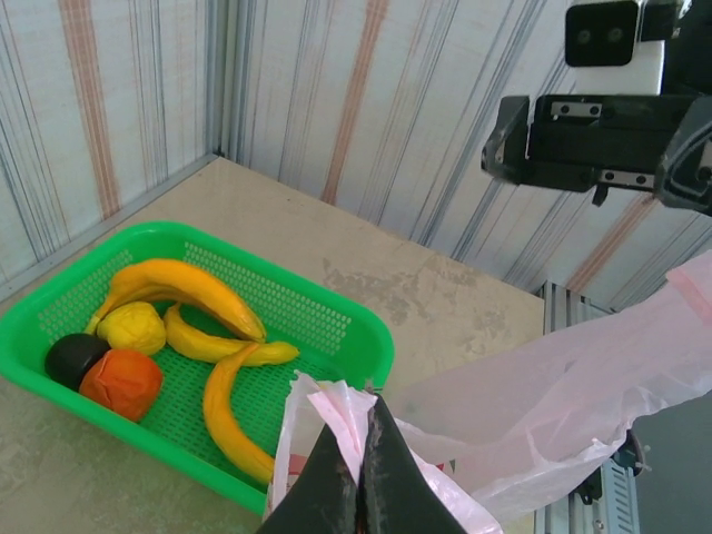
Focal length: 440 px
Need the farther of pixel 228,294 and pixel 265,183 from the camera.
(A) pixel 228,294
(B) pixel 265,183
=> B
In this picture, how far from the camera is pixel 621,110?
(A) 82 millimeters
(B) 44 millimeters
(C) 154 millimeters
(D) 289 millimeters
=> D
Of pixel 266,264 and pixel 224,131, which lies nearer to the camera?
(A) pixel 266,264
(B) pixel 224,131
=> A
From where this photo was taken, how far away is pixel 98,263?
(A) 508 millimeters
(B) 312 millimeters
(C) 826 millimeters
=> A
